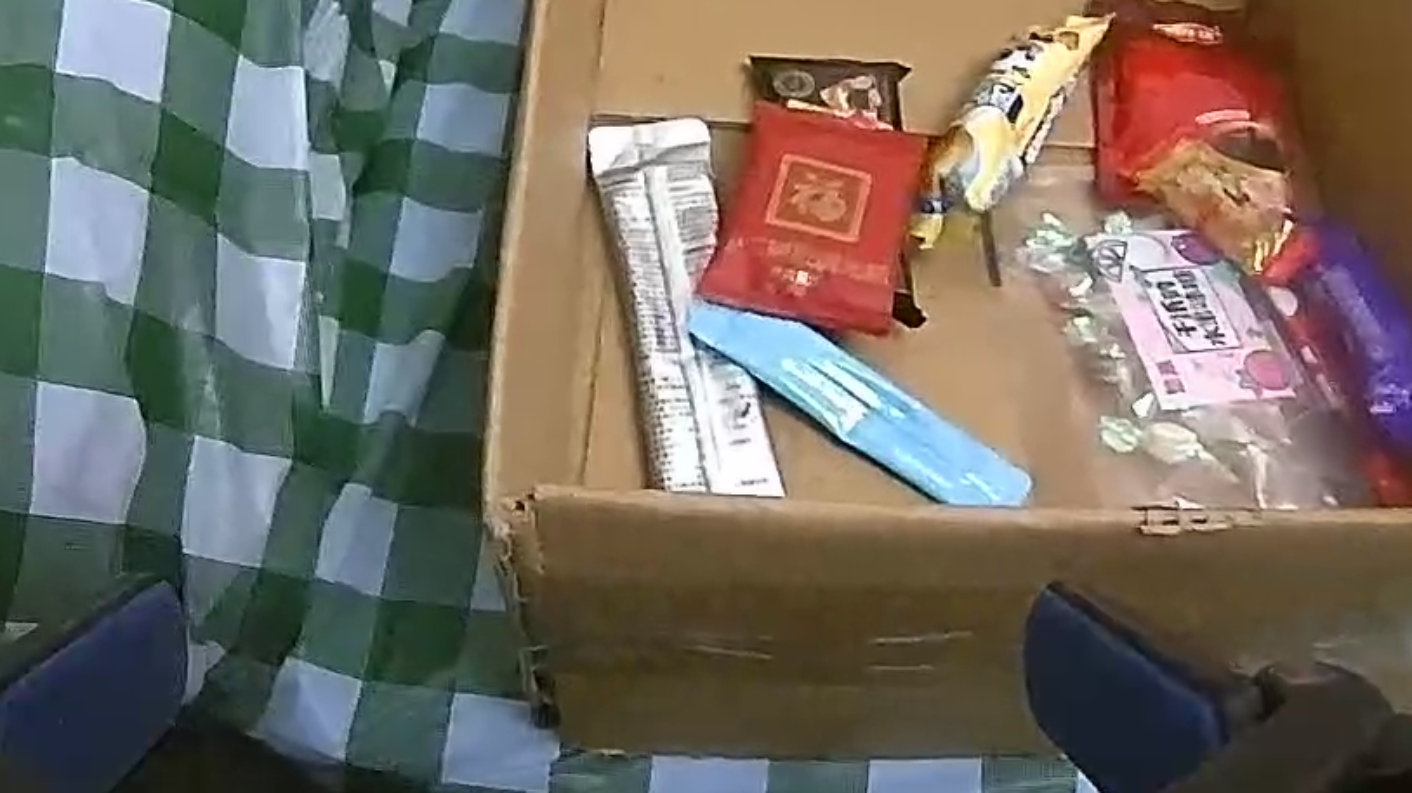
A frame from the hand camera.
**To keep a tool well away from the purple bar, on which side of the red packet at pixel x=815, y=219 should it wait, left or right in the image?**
left

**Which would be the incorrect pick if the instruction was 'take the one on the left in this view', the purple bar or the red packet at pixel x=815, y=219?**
the purple bar

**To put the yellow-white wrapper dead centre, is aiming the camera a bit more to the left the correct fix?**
no

